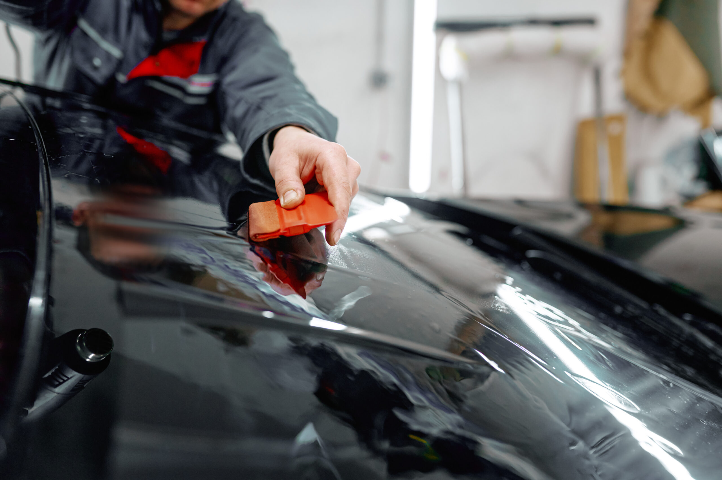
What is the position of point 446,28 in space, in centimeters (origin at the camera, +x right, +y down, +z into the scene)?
(42, -105, 209)

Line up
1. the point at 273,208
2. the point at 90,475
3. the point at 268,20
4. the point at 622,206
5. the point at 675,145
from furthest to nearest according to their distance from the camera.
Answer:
the point at 675,145
the point at 268,20
the point at 622,206
the point at 273,208
the point at 90,475

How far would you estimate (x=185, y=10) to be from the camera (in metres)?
0.72

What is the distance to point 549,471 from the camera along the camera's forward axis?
0.25 meters

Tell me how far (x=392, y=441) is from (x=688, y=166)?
2.69 meters

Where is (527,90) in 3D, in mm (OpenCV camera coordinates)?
(931, -835, 2357)

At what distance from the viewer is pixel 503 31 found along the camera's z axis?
208 cm

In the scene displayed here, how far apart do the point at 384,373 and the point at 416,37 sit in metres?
2.22

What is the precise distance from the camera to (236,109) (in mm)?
679

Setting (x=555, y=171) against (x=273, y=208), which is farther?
(x=555, y=171)

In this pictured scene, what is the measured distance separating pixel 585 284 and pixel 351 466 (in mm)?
516

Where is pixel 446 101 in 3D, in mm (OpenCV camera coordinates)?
(463, -753, 2285)

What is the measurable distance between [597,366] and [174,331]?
1.01 feet

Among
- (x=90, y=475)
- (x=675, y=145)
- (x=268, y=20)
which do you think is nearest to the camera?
(x=90, y=475)

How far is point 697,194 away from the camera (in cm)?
190

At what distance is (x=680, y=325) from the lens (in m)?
0.54

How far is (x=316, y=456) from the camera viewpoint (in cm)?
25

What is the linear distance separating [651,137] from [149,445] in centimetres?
304

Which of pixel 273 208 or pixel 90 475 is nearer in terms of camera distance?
pixel 90 475

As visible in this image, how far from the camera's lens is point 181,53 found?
0.75 meters

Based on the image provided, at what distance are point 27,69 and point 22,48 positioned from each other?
100 millimetres

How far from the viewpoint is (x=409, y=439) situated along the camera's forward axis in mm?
260
